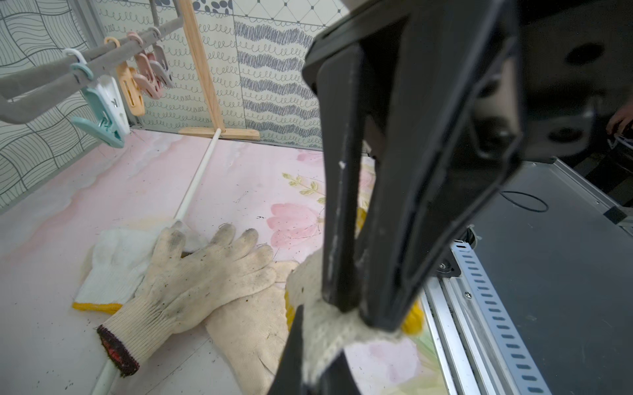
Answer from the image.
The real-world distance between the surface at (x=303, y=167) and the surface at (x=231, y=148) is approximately 19.9 cm.
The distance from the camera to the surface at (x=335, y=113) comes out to 7.7 cm.
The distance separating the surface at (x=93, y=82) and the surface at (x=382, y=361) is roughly 41.9 cm.
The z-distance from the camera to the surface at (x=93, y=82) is 19.9 cm.
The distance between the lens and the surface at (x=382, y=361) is 28.1 cm.
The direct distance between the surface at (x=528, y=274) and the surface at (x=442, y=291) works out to 17.5 cm.
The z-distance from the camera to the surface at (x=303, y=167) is 55.5 cm.
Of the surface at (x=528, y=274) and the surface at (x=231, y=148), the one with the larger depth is the surface at (x=231, y=148).
